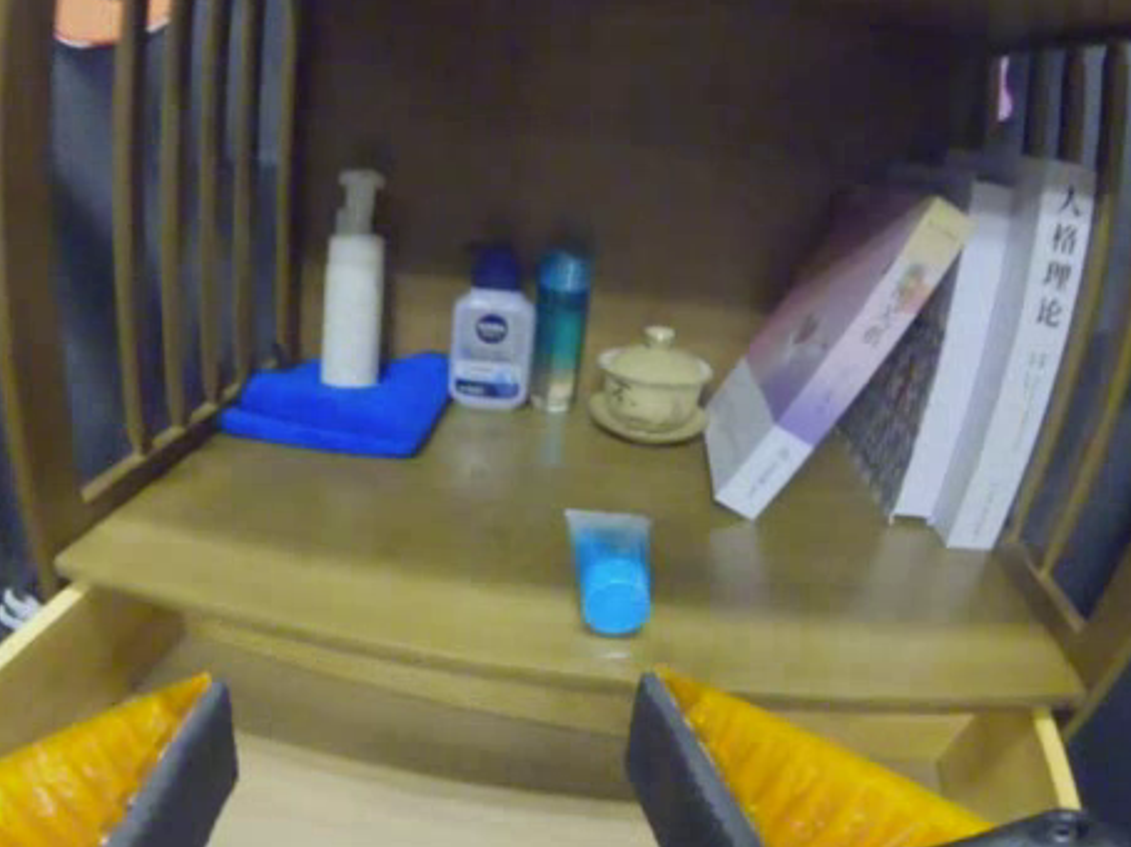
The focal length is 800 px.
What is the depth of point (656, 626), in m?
0.346
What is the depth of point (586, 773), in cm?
38.0
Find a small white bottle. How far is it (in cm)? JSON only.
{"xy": [492, 317], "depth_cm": 57.0}
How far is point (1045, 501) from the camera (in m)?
0.388
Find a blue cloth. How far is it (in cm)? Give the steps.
Position in the image: (315, 417)
Opposite edges: (235, 404), (447, 404)
Apparent size = 447 − 235 = 212 px
Actual size ≈ 14.9 cm
Depth = focal length × actual size ÷ apparent size = 800 × 14.9 ÷ 212 = 56.2 cm
